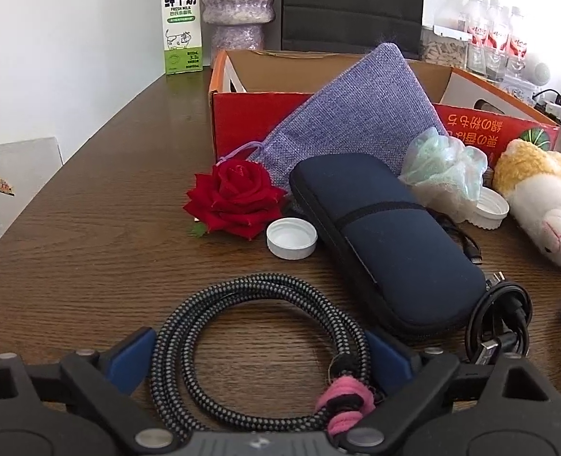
How far would I have to move to get from the surface at (x=262, y=19) to the surface at (x=544, y=200) in a straight line?
Answer: 550 mm
How far would I have to move to get from the surface at (x=143, y=369) to the surface at (x=445, y=78) in a straight line?
Answer: 521 mm
How far would I have to move to get from the surface at (x=131, y=78) to the surface at (x=231, y=58) in a straight line?
Answer: 427 mm
camera to the surface at (x=143, y=369) distance pls
Answer: 124 mm
How much greater is the camera distance to the surface at (x=131, y=78) than to the surface at (x=445, y=78)?
Answer: 268 mm
Work out whether the surface at (x=231, y=58) or the surface at (x=262, y=19) is the more distant one.
Answer: the surface at (x=262, y=19)
Please report the distance between the lens and the surface at (x=143, y=221).
Answer: 236 mm
